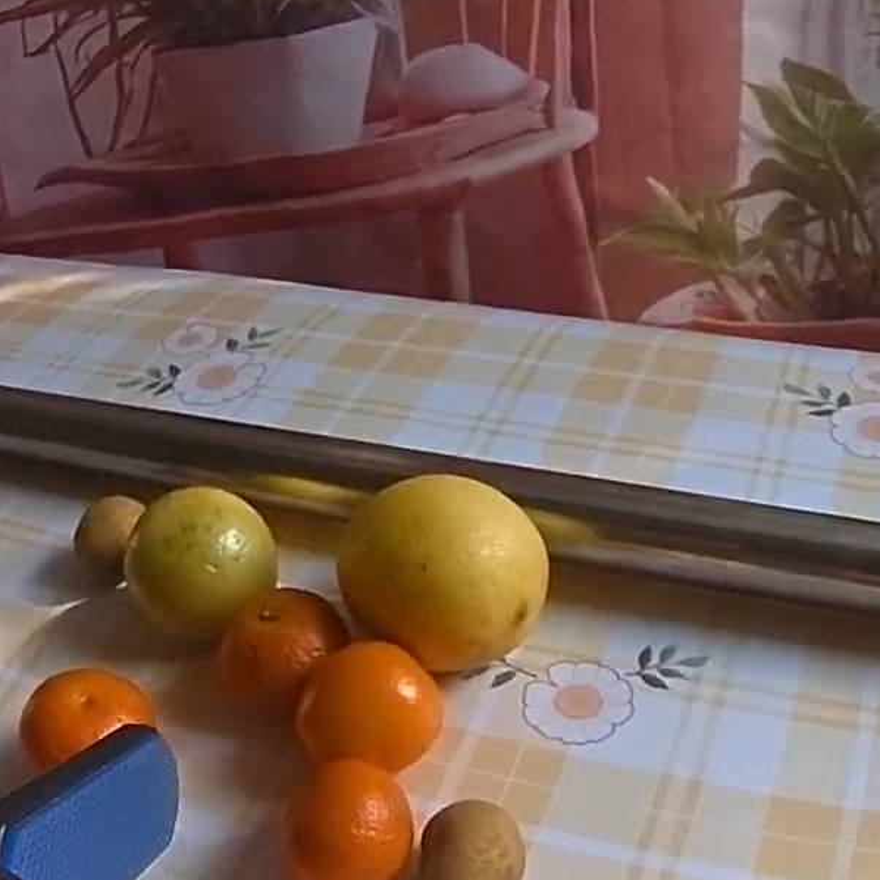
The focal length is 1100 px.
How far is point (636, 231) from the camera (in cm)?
80.9
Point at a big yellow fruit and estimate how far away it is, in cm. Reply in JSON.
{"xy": [442, 570], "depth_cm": 28.8}
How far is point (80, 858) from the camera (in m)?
0.100
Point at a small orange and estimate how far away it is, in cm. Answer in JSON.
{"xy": [369, 702], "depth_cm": 27.5}
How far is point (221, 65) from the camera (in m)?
0.636
